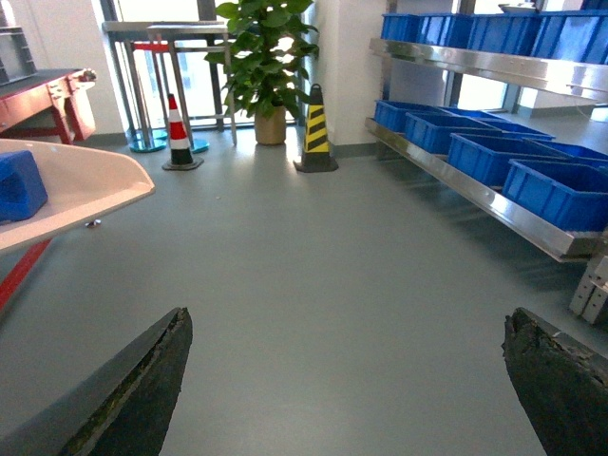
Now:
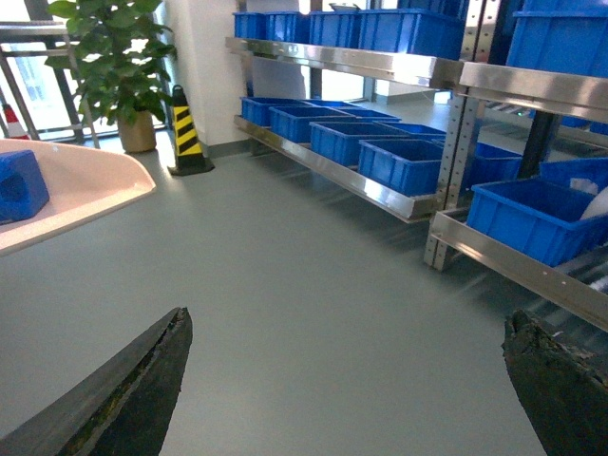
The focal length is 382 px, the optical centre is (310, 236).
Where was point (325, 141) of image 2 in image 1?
[466, 155]
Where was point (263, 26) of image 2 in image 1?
[415, 28]
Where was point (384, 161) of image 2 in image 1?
[539, 186]
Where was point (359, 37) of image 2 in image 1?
[534, 43]
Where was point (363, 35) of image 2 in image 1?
[539, 41]
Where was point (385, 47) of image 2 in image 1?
[568, 54]
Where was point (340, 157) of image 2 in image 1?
[482, 174]
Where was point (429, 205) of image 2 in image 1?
[592, 245]
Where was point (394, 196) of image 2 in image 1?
[546, 227]
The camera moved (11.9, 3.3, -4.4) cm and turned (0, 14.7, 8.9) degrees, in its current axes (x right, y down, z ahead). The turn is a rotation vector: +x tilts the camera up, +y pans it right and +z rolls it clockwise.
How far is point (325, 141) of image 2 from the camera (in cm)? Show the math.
In image 1: (466, 155)
Lens distortion: small
Corrected for the turn = (466, 155) rotated by (0, -14.7, -8.9) degrees = (348, 146)
Shift in x = 348 - 325 = 23 px
Pixels from centre = 348 - 310 = 38 px
Depth = (focal length * move right - pixels from centre * move ahead) / shift = (382 * 11.9 - 38 * (-4.4)) / 23 = (4545.8 - (-167.2)) / 23 = 4713 / 23 = 204.9 cm
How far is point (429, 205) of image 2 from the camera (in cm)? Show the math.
In image 1: (592, 245)
Lens distortion: small
Corrected for the turn = (592, 245) rotated by (0, -14.7, -8.9) degrees = (461, 213)
Shift in x = 461 - 429 = 32 px
Pixels from centre = 461 - 310 = 151 px
Depth = (focal length * move right - pixels from centre * move ahead) / shift = (382 * 11.9 - 151 * (-4.4)) / 32 = (4545.8 - (-664.4)) / 32 = 5210.2 / 32 = 162.8 cm
